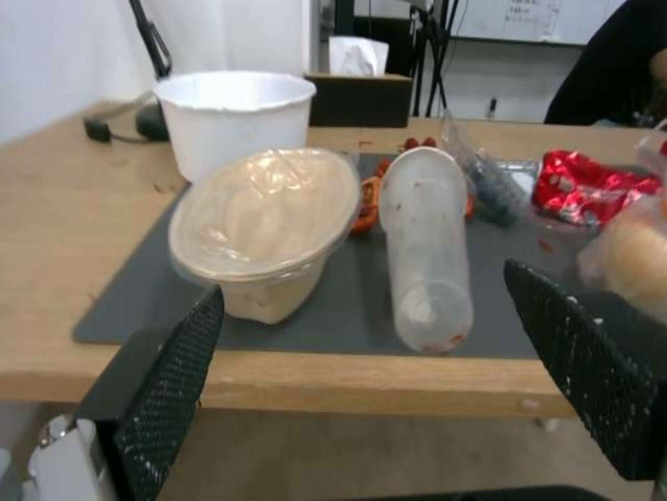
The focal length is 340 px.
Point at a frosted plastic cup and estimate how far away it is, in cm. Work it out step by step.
Position in the image: (428, 251)
Edge pixels: (386, 252), (466, 248)
Span in pixels = sqrt((466 - 386)^2 + (252 - 248)^2) = 80 px
Real span: about 6.3 cm
Depth = focal length * real span / span in pixels = 340 * 6.3 / 80 = 26.8 cm
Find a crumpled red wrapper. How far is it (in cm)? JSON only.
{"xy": [591, 184], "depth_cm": 43.0}
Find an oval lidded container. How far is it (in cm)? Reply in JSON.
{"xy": [265, 222], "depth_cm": 32.3}
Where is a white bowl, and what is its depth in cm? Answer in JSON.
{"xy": [232, 115], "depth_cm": 39.6}
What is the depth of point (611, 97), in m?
1.570
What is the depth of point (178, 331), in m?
0.090
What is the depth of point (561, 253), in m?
0.379
